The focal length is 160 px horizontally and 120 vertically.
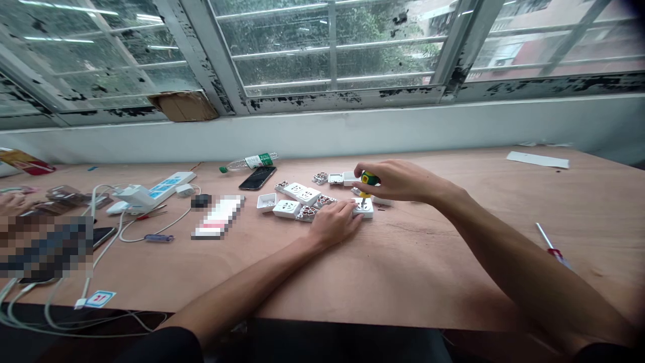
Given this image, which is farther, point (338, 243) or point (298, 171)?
point (298, 171)

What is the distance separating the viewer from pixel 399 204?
40.1 cm

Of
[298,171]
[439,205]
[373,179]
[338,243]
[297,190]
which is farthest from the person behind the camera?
[298,171]

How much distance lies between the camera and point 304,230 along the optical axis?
0.37m

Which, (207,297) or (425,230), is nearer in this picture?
(207,297)

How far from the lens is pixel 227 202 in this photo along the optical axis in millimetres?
454

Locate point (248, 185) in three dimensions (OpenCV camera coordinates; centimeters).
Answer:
(-25.1, 1.3, 53.7)

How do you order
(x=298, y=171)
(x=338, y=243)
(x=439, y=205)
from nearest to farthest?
(x=439, y=205), (x=338, y=243), (x=298, y=171)

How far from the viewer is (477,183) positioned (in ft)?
1.46

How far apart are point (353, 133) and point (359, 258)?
55.4 cm

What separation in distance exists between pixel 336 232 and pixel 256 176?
1.381 ft

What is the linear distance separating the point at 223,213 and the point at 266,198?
12.2cm

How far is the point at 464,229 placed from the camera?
19.7cm

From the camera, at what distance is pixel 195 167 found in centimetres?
68.4

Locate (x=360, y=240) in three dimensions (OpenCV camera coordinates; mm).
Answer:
(79, 160, 325)

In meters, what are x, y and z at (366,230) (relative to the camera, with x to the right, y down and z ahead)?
(0.096, 0.140, 0.343)

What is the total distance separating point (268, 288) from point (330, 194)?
30.7 cm

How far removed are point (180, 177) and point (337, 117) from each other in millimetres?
656

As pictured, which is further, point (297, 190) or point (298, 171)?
point (298, 171)

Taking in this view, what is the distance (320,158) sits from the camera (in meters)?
0.71

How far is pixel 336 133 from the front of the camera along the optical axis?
631mm

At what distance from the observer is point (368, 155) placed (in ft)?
2.32

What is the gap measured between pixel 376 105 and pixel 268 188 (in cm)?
56.0
